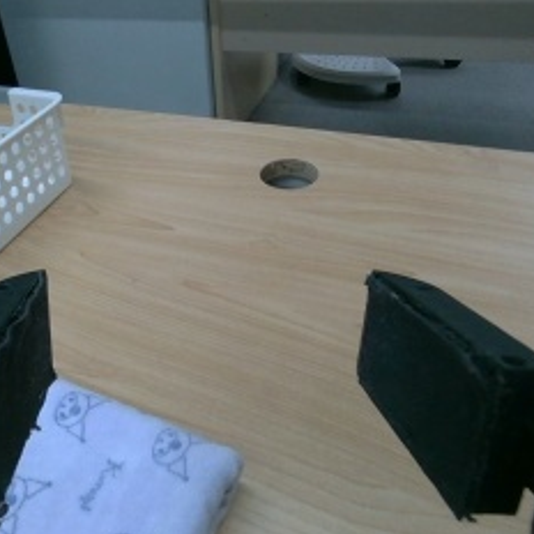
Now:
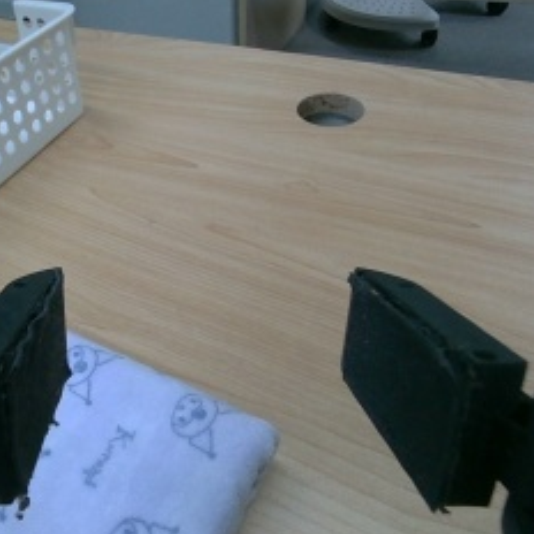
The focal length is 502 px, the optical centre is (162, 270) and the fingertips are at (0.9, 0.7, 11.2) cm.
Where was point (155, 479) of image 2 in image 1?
[139, 501]
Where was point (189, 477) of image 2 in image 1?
[168, 497]
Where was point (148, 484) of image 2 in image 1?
[134, 505]
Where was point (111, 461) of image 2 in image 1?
[103, 488]
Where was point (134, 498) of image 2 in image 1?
[123, 518]
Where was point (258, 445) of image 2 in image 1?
[224, 469]
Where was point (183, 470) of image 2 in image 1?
[163, 492]
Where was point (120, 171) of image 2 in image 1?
[106, 235]
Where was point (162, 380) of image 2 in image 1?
[144, 419]
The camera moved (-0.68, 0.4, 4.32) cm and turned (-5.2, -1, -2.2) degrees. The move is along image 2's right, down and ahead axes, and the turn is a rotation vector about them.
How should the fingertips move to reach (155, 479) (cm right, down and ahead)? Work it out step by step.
Same point in image 1: (139, 501)
Lens distortion: small
Without the rotation = (139, 501) rotated by (5.2, 1, 2.2) degrees = (141, 447)
Disparity in y = 447 - 479 = -32 px
Pixels from centre = 447 - 270 = 177 px
Depth = (focal length × move down - pixels from centre × move ahead) / disparity = (502 × 0.4 - 177 × 4.32) / (-32) = (200.8 - 764.64) / (-32) = -563.84 / (-32) = 17.6 cm
Right of the camera = (x - centre x) × depth / focal length = (155 - 162) × 17.6 / 502 = -0.2 cm
Down from the camera = (y - centre y) × depth / focal length = (479 - 270) × 17.6 / 502 = 7.3 cm
From the fingertips = (right, down, depth) - fingertips = (-0.2, 7.3, 17.6) - (0.9, 0.7, 11.2) = (-1.1, 6.6, 6.4) cm
Between the fingers? no
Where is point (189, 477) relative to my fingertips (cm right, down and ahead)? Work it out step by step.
Same point in image 1: (168, 497)
Lens distortion: small
Without the rotation = (168, 497) rotated by (5.2, 1, 2.2) degrees = (169, 444)
Disparity in y = 444 - 477 = -33 px
Pixels from centre = 444 - 270 = 174 px
Depth = (focal length × move down - pixels from centre × move ahead) / disparity = (502 × 0.4 - 174 × 4.32) / (-33) = (200.8 - 751.68) / (-33) = -550.88 / (-33) = 16.7 cm
Right of the camera = (x - centre x) × depth / focal length = (189 - 162) × 16.7 / 502 = 0.9 cm
Down from the camera = (y - centre y) × depth / focal length = (477 - 270) × 16.7 / 502 = 6.9 cm
From the fingertips = (right, down, depth) - fingertips = (0.9, 6.9, 16.7) - (0.9, 0.7, 11.2) = (0.0, 6.2, 5.5) cm
Between the fingers? no
